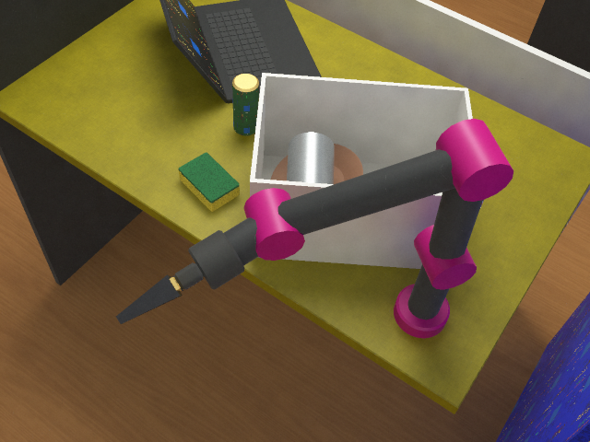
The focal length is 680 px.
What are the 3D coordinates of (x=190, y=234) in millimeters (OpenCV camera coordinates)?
(-199, 25, 1299)

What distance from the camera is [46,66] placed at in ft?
5.07

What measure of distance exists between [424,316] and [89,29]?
1049 mm

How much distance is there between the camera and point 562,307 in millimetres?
2137

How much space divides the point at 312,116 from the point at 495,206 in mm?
412

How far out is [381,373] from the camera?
6.468 ft

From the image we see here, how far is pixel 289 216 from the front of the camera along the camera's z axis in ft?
3.13

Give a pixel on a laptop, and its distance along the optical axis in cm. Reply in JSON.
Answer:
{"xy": [238, 40], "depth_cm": 161.6}

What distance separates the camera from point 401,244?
3.994 ft

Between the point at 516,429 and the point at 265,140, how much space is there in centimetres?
89.8

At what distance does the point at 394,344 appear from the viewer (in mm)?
1183

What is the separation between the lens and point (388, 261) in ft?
4.15

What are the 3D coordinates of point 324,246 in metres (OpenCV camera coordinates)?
(0.054, 0.046, 1.234)

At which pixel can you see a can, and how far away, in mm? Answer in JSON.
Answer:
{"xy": [245, 103], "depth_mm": 1372}

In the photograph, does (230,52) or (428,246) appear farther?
(230,52)

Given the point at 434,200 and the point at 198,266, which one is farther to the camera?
the point at 434,200

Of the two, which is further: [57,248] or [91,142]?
[57,248]

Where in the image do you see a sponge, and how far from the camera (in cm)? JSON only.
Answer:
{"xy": [208, 181], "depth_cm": 133.0}

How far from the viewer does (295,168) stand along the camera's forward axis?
1185 mm

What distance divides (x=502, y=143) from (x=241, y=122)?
569 millimetres
